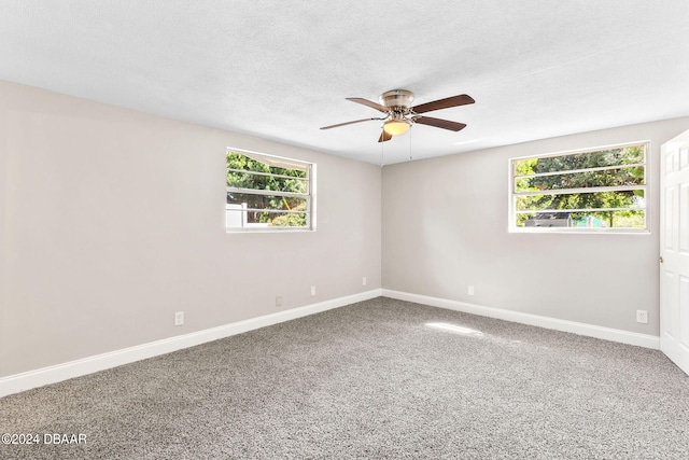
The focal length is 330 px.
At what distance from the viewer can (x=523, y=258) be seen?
167 inches

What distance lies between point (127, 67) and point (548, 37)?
8.66ft

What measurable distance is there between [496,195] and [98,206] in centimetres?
448

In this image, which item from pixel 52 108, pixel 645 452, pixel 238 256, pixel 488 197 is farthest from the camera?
pixel 488 197

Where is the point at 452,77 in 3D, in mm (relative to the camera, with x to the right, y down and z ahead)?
(774, -1094, 2359)

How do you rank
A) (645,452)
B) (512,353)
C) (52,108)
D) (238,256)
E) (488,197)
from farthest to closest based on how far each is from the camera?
(488,197)
(238,256)
(512,353)
(52,108)
(645,452)

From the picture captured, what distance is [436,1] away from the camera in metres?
1.57

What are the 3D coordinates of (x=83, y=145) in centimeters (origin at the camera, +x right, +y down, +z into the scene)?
(-218, -70, 275)

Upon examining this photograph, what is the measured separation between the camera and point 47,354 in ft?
8.54

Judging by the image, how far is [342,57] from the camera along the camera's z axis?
2.10 meters

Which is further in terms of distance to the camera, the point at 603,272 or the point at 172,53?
the point at 603,272

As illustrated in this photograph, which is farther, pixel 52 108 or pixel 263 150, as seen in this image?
pixel 263 150

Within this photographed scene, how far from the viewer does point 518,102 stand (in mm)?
2857

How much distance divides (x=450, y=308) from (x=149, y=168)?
13.9 feet

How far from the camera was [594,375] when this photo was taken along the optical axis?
2.75 meters

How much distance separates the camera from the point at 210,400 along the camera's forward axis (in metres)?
2.34

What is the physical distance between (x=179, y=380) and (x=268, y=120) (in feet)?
8.11

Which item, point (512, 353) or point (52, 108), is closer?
point (52, 108)

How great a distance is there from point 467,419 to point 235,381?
5.69 feet

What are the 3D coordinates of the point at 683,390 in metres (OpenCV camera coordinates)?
(2.55, 1.21, 2.48)

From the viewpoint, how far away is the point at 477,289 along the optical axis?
4.64 meters

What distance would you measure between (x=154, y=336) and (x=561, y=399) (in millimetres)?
3495

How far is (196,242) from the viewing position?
3.49m
